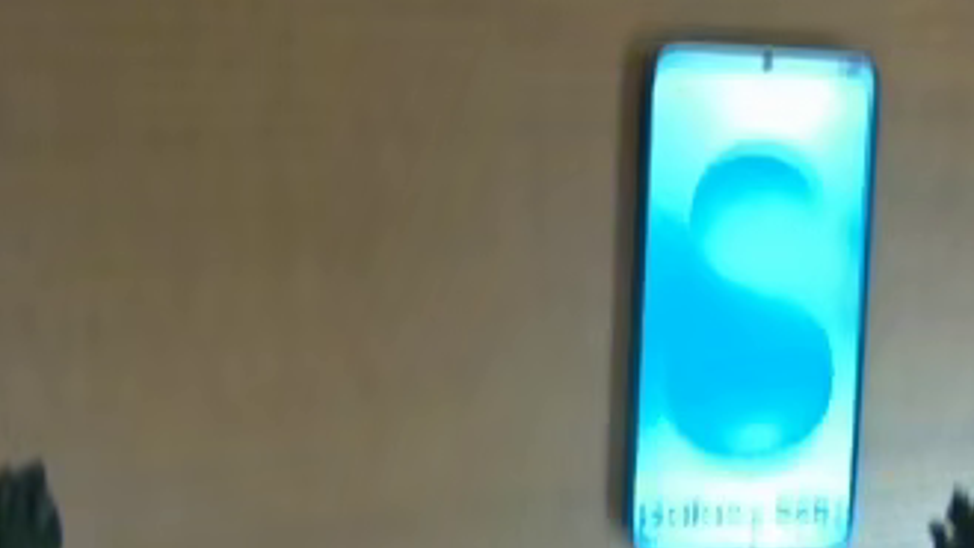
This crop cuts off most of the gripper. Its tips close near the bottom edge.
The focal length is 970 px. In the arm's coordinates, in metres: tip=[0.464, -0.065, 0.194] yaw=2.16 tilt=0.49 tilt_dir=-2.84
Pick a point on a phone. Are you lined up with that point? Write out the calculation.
Phone: at (762, 111)
Where the gripper would land: (413, 319)
Offset right in the picture ≈ 0.105 m
Offset up in the picture ≈ 0.064 m
Picture right, in the arm's axes = (cos(yaw), sin(yaw)) = (cos(2.16), sin(2.16)) = (-0.556, 0.831)
Picture up, in the arm's axes = (-sin(yaw), cos(yaw)) = (-0.831, -0.556)
Move = offset right × picture right + offset up × picture up = 0.105 × (-0.556, 0.831) + 0.064 × (-0.831, -0.556) = (-0.112, 0.052) m
New position = tip + move = (0.464, -0.065) + (-0.112, 0.052) = (0.352, -0.013) m
Distance to move = √((-0.112)² + 0.052²) = 0.123 m
Lined up (within 0.02 m)? 0.123 ≥ 0.02, so no
